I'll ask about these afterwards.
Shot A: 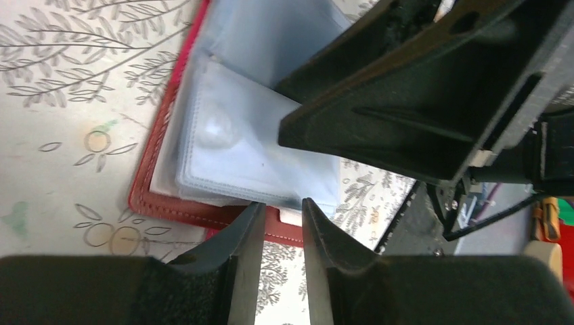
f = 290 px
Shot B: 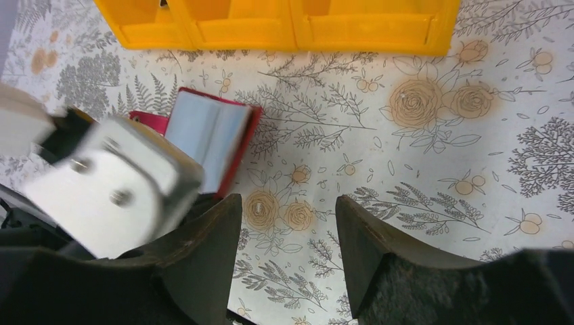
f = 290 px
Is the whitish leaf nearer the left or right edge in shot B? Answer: Right.
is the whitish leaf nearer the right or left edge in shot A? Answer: Left.
